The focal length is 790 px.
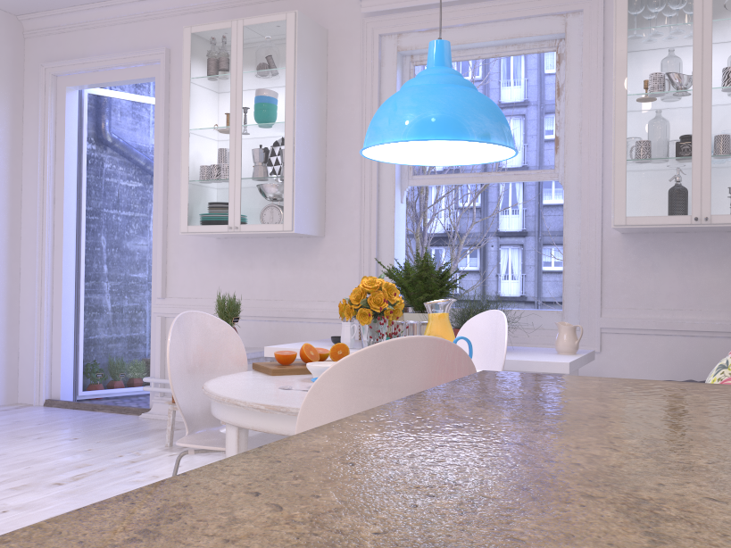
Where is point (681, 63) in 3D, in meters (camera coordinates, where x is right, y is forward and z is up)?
(1.52, 3.77, 1.01)

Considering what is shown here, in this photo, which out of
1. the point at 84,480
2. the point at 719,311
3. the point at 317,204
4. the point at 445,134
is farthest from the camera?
the point at 317,204

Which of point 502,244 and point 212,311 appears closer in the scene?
point 212,311

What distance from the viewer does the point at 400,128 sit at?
103 inches

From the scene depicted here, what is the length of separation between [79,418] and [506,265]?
431 cm

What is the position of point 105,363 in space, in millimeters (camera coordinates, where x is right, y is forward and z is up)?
(-2044, 6270, -707)

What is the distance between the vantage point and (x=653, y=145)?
3.82 m

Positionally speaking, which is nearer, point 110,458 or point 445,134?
point 445,134

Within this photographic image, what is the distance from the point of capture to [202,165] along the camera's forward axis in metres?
4.91

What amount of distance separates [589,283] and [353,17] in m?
2.19

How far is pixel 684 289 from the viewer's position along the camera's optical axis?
13.5 ft

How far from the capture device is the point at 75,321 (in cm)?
610

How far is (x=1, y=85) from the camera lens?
19.4 ft

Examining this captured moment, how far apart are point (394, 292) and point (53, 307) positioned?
13.4 ft

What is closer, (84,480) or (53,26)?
(84,480)

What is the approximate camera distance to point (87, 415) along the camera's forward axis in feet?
18.2

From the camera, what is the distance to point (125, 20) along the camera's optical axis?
5.68 metres

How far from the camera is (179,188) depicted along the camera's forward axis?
5468 millimetres

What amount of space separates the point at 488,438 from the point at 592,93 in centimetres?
413

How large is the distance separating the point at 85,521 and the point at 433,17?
15.4 feet

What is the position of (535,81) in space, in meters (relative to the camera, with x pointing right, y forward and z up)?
(1.00, 4.61, 1.12)

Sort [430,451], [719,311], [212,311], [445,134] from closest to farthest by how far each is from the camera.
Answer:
[430,451]
[445,134]
[719,311]
[212,311]

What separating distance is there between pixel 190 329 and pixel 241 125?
7.82 ft
